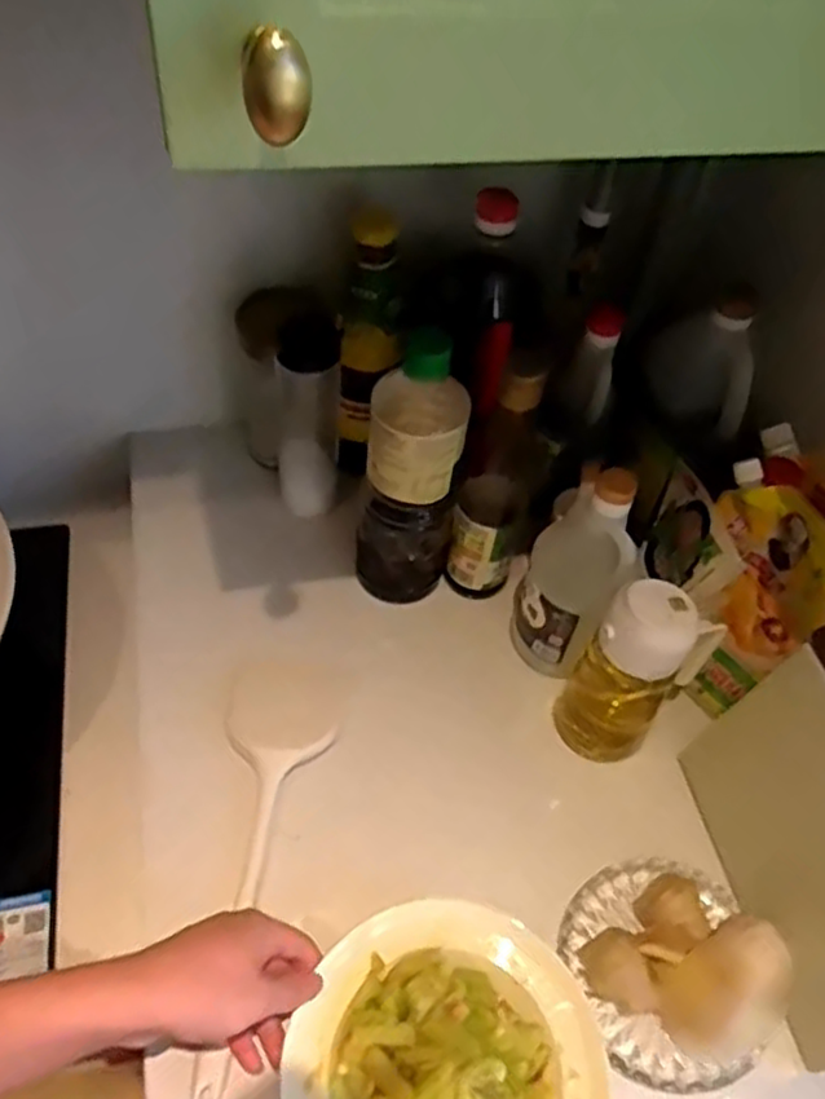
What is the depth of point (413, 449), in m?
0.68
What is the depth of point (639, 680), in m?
0.63
